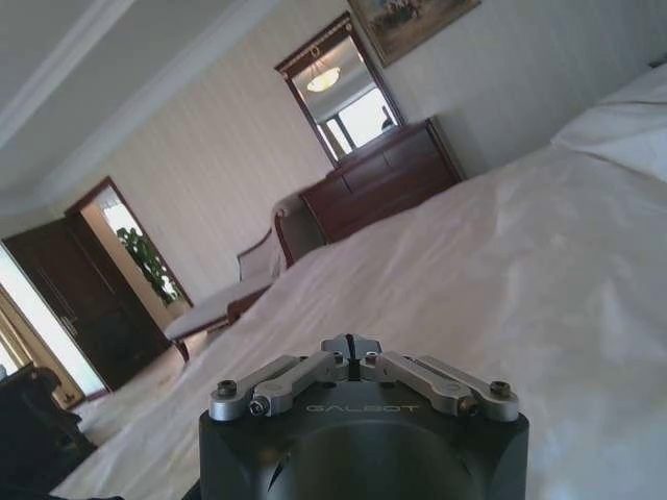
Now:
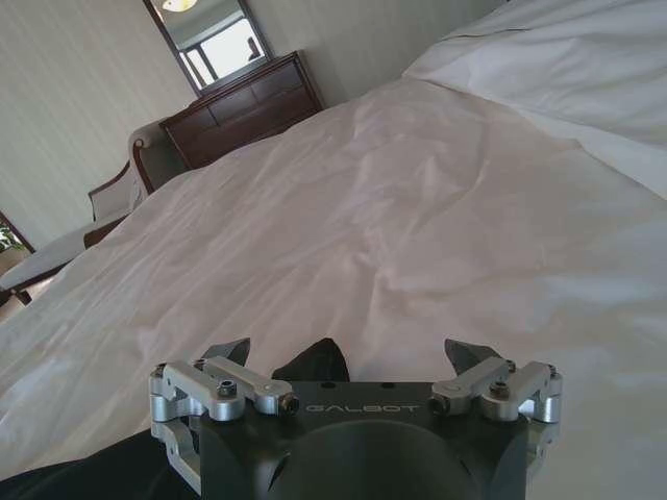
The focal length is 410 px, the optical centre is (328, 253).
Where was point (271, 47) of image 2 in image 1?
[403, 114]
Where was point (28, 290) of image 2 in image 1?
[185, 341]
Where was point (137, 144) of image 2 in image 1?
[278, 214]
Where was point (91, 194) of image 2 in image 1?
[239, 256]
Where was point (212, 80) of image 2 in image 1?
[348, 148]
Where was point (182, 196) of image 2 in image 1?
[313, 279]
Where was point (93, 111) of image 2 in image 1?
[245, 185]
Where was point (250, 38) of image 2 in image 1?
[383, 106]
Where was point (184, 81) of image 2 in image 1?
[322, 153]
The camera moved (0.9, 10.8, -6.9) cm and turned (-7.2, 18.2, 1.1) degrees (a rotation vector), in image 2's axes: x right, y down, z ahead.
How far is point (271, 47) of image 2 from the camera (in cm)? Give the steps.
Same point in image 1: (403, 114)
Lens distortion: small
Without the rotation = (403, 114) rotated by (7.2, -18.2, -1.1) degrees = (269, 54)
Shift in y = 54 − 47 = 7 px, too small to triangulate
Depth ≈ 320.6 cm
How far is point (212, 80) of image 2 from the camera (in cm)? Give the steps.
Same point in image 1: (348, 148)
Lens distortion: small
Without the rotation = (348, 148) rotated by (7.2, -18.2, -1.1) degrees = (210, 86)
Shift in y = 86 − 80 = 6 px, too small to triangulate
Depth ≈ 330.2 cm
